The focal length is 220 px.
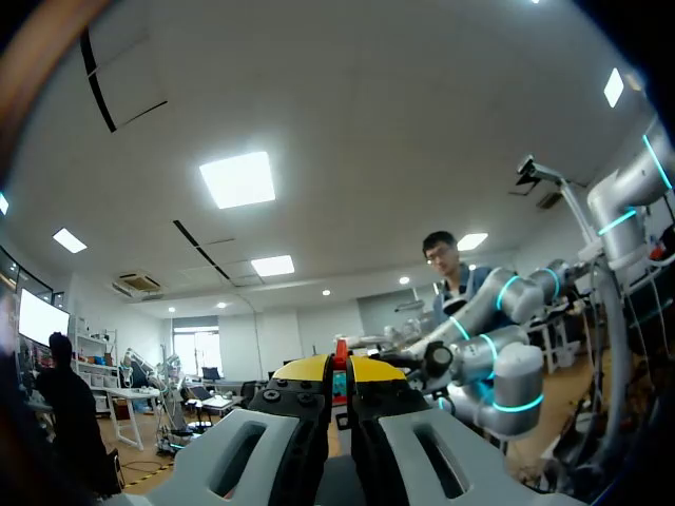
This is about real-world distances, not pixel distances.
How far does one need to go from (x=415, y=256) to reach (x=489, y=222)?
164.1cm

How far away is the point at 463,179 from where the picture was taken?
2268 millimetres

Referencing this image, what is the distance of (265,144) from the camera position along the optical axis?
1.484 m

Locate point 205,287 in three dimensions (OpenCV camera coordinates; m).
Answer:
(-2.553, 0.496, 3.573)

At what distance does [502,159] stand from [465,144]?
2.310 feet

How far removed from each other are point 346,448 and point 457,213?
127.67 inches

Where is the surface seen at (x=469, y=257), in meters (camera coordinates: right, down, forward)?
(3.097, -0.070, 4.822)

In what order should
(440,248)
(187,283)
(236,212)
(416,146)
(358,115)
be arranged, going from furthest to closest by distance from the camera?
(187,283), (236,212), (416,146), (358,115), (440,248)

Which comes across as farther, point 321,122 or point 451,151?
point 451,151

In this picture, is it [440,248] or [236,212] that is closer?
[440,248]

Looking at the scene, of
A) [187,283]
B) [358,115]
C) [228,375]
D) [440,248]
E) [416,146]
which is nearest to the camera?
[440,248]

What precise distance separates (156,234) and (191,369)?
4086 mm

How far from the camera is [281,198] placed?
82.80 inches

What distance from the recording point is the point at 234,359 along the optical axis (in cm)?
435.4

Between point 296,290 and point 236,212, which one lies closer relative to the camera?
point 236,212

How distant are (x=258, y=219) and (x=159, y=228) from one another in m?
1.235

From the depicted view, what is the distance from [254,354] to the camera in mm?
4438

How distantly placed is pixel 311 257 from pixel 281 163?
1895mm

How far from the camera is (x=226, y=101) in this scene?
1041 mm

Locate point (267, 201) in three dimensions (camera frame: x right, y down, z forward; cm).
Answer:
(-75.2, -58.8, 209.5)

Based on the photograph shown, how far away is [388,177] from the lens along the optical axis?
2115 millimetres

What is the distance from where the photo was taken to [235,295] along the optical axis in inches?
154.47

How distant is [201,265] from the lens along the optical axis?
284.8 centimetres
